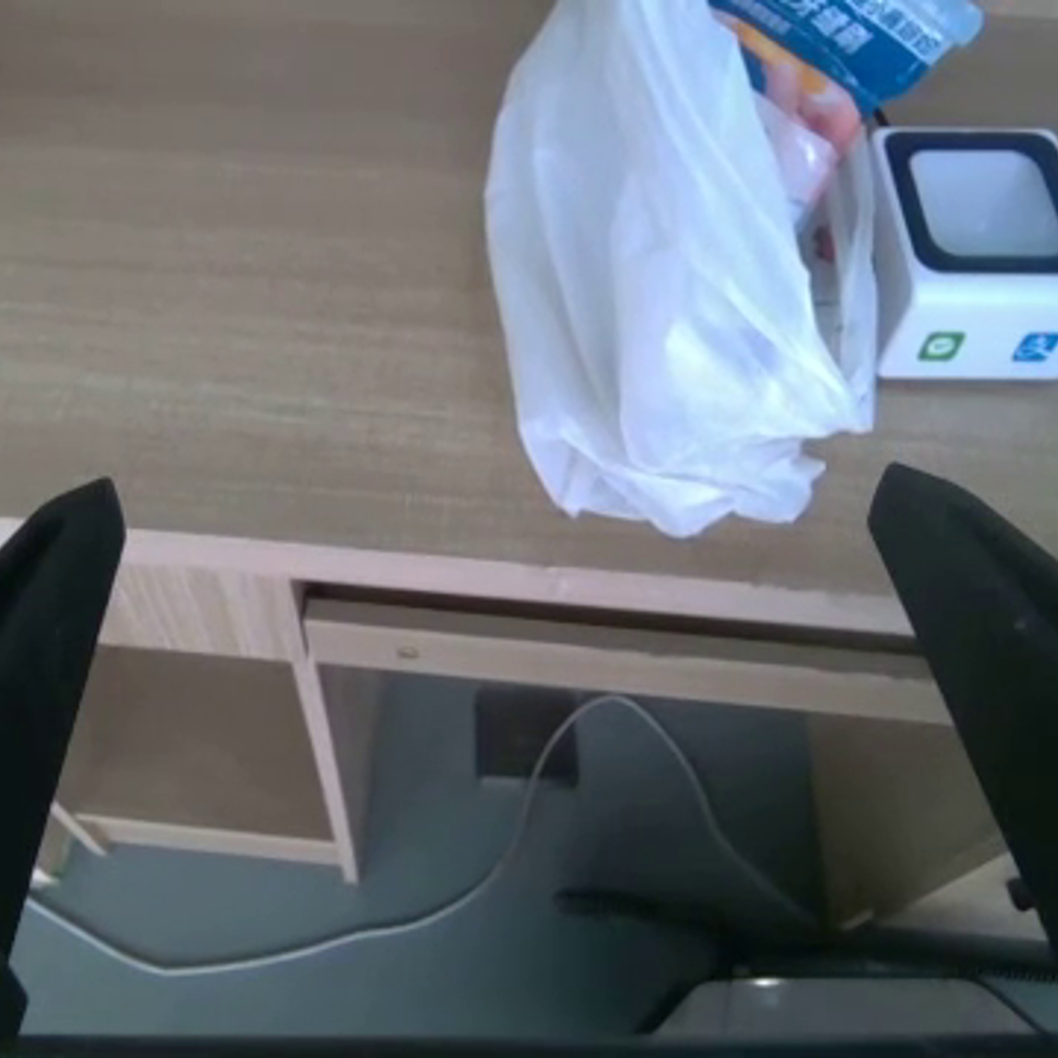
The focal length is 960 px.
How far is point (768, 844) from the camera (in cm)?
100.6
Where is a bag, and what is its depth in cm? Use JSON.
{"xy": [686, 348], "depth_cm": 33.2}
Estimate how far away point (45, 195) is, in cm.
51.8
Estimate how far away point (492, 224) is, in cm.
44.9
